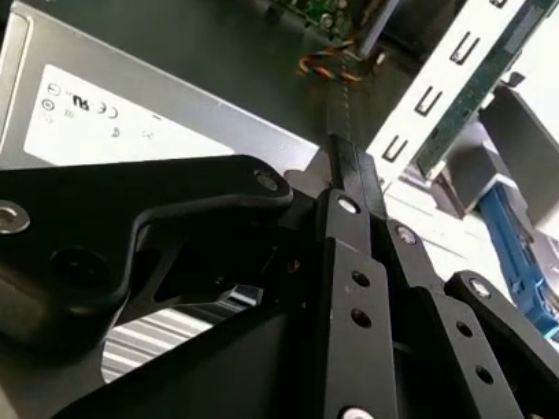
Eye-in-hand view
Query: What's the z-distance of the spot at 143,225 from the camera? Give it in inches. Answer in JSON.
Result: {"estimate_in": 3.4}
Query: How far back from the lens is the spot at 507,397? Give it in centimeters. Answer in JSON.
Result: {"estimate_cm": 7.9}
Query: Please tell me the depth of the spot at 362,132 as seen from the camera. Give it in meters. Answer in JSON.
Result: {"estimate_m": 0.244}
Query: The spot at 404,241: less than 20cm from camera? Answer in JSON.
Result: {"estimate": true}
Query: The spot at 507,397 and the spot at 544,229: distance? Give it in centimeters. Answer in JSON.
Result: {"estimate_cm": 19.4}
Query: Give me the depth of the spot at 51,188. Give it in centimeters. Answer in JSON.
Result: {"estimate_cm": 8.3}
